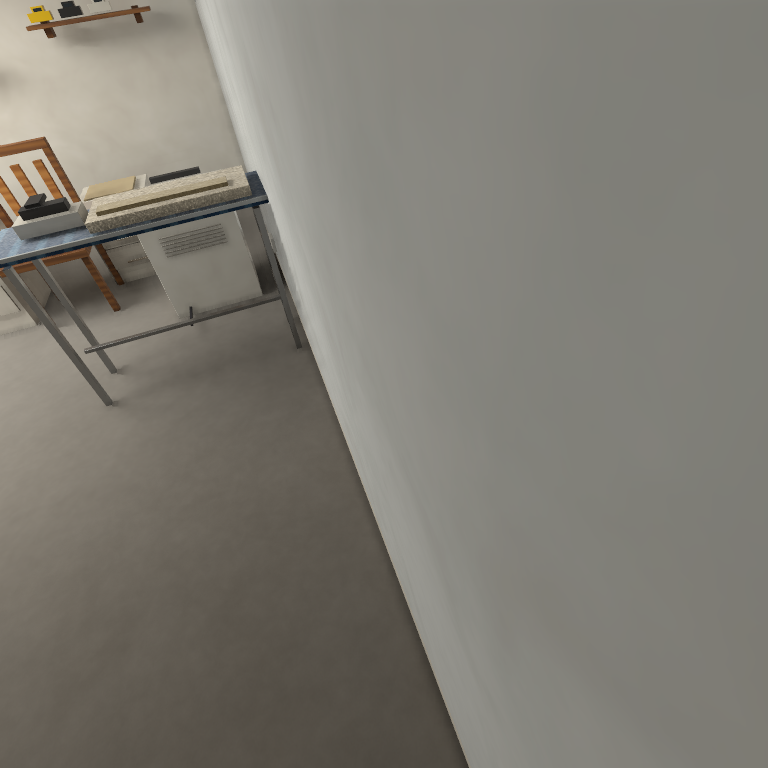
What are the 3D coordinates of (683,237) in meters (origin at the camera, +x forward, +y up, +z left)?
(0.117, 0.037, -0.076)

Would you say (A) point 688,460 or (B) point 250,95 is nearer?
(A) point 688,460

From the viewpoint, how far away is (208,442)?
216.4cm

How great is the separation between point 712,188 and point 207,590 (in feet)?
6.12

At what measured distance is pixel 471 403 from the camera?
1.014ft

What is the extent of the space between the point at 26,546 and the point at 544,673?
87.85 inches

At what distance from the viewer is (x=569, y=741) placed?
0.33 m

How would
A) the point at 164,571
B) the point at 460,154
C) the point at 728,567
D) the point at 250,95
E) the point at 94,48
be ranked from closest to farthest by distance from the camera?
1. the point at 728,567
2. the point at 460,154
3. the point at 250,95
4. the point at 164,571
5. the point at 94,48

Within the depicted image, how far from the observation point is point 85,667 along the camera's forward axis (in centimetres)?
150.5

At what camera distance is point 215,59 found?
9.492 feet

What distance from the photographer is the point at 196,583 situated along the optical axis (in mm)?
1670

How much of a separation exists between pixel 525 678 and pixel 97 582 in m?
1.84

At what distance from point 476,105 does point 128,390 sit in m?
2.73

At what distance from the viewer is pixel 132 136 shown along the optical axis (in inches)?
142.66

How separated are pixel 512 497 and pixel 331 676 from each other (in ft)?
4.62

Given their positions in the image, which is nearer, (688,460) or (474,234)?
(688,460)

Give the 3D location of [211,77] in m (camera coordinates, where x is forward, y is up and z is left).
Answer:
(3.554, 2.367, 1.332)

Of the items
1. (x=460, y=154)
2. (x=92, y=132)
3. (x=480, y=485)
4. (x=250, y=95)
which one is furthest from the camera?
(x=92, y=132)

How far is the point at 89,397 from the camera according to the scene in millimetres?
2503

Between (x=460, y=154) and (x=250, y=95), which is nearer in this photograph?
(x=460, y=154)

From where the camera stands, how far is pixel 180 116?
3.64 metres

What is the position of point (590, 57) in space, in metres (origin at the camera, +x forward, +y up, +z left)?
(0.127, 0.090, -0.057)

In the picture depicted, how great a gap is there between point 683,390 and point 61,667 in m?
2.02
